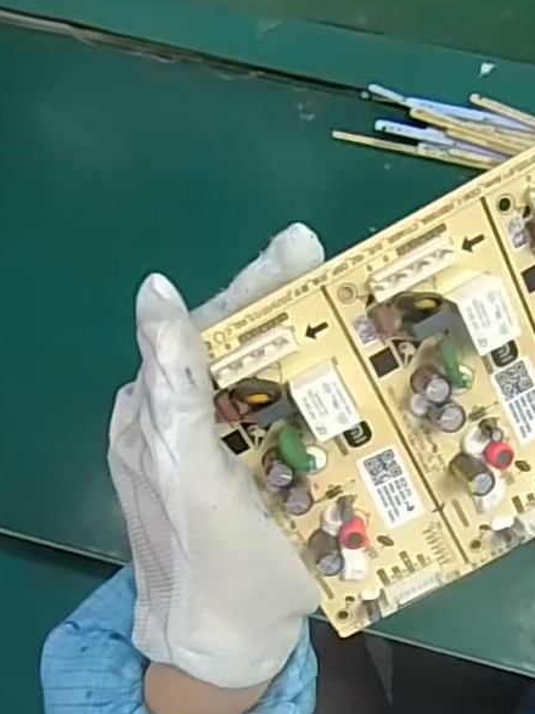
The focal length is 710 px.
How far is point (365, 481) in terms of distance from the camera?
24.3 centimetres

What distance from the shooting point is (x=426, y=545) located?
250 mm

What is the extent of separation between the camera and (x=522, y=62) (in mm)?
436

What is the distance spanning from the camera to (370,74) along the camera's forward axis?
444 millimetres

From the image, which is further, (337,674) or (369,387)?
(337,674)

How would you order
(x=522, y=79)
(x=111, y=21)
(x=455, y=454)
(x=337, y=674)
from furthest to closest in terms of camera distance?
1. (x=337, y=674)
2. (x=111, y=21)
3. (x=522, y=79)
4. (x=455, y=454)

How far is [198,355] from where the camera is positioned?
0.223 meters

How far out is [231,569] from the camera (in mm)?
208

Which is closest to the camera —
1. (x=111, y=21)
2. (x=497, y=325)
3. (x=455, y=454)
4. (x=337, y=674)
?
(x=497, y=325)

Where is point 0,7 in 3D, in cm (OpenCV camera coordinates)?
(-16.0, -21.0, 50.8)

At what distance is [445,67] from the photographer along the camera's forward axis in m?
0.438

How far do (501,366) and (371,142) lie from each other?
0.229 metres

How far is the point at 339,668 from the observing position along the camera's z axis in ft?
1.880

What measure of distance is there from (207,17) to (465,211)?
1.048 ft

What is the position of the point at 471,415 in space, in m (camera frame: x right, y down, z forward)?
(0.071, 0.020, 0.239)

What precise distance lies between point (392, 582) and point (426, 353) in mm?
87

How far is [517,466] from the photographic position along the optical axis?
24.5 centimetres

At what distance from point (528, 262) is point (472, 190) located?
0.030 m

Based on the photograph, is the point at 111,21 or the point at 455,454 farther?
the point at 111,21

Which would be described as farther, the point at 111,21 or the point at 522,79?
the point at 111,21

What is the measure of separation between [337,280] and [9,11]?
377mm

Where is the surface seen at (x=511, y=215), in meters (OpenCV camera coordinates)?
(0.077, -0.043, 0.225)

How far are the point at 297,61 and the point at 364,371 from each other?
0.288m
